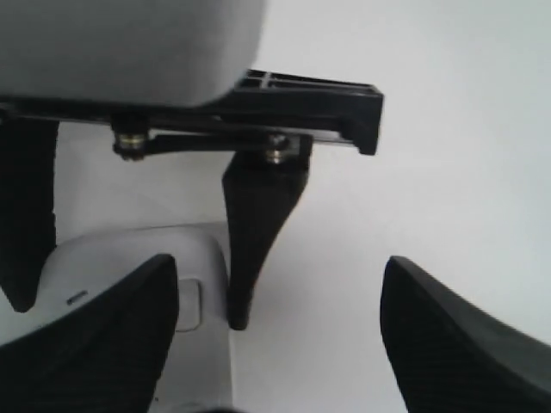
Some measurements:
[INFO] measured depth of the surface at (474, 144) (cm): 23.4
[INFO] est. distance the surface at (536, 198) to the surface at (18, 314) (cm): 24.2
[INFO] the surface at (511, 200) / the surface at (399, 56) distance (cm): 10.7
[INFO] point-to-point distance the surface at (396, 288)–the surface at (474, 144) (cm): 15.7
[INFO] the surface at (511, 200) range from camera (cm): 21.8
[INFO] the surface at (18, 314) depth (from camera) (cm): 16.2
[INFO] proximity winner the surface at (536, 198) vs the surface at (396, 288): surface at (396, 288)
